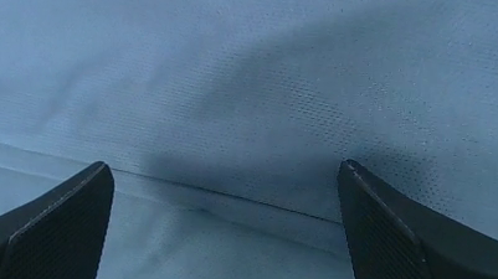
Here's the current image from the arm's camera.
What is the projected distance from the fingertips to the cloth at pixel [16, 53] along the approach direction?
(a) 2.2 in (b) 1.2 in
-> (a) 2.2 in
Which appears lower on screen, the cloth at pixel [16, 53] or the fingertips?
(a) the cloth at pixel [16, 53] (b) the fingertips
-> (b) the fingertips
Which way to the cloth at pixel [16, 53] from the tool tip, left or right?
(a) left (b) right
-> (a) left
